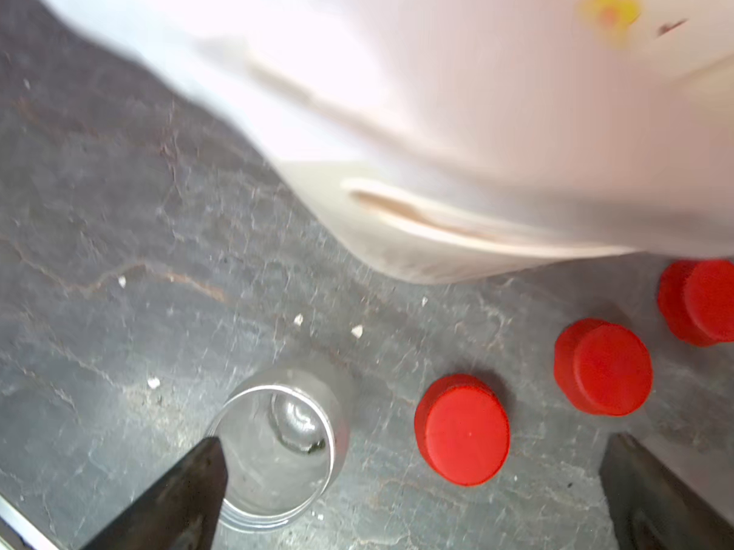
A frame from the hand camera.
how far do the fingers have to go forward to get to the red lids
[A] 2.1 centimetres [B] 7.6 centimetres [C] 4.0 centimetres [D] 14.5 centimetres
[D] 14.5 centimetres
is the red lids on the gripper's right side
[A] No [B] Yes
[B] Yes
